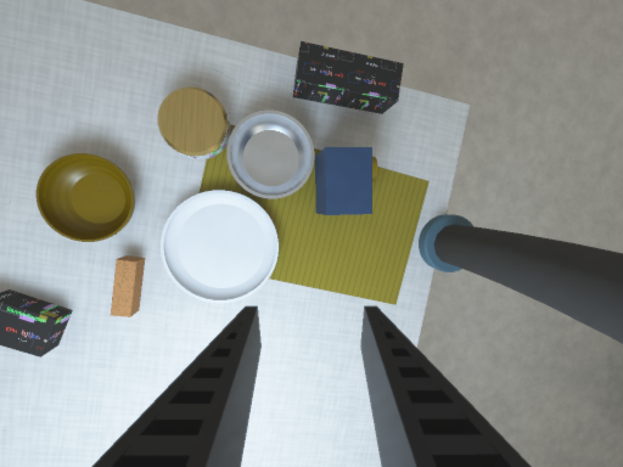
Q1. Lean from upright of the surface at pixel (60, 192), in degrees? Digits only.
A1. 49

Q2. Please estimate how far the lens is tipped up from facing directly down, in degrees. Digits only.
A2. 10

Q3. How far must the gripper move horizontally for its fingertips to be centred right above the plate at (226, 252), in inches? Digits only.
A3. 3.2

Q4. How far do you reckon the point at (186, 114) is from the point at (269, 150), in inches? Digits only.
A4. 4.4

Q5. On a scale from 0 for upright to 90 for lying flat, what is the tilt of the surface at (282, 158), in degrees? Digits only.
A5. 90

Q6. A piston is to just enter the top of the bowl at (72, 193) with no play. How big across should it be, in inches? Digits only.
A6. 4.1

